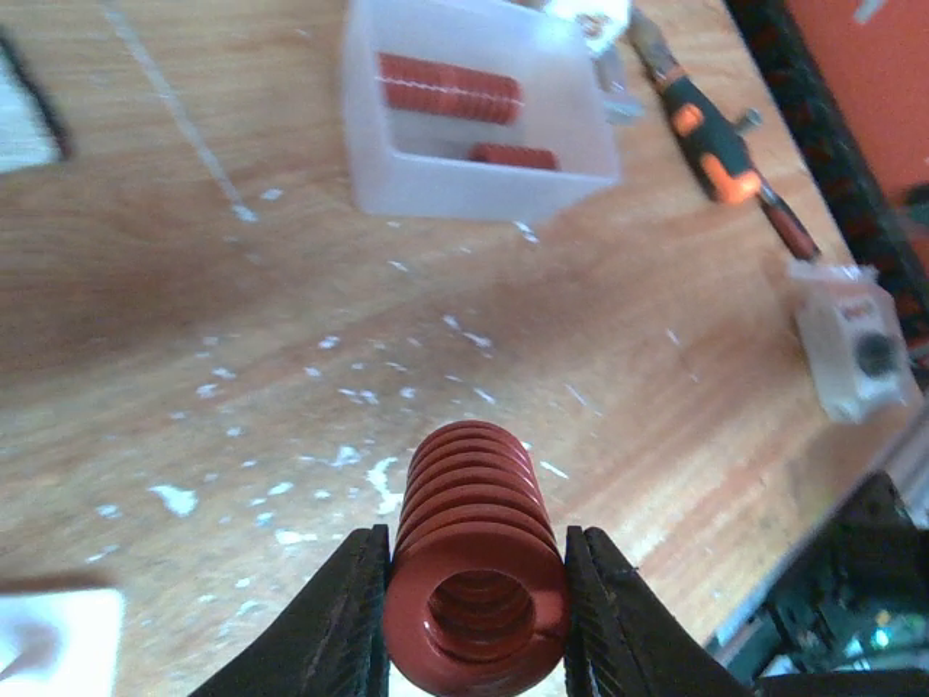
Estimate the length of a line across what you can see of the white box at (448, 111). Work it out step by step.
True size ≈ 15.0 cm
Endpoints: (344, 111), (603, 111)
Size in the image = 603 − 344 = 259 px
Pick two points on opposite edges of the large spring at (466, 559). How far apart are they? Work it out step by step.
True size ≈ 2.5 cm
Endpoints: (394, 559), (561, 559)
Size in the image = 561 − 394 = 167 px
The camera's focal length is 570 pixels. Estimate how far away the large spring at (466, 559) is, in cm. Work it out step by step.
Depth = focal length × true size ÷ size in the image = 570 × 2.5 ÷ 167 = 8.5 cm
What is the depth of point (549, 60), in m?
0.354
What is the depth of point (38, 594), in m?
0.209
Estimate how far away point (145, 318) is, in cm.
25.6
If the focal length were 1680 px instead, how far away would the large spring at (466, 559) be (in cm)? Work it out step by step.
Depth = focal length × true size ÷ size in the image = 1680 × 2.5 ÷ 167 = 25.1 cm
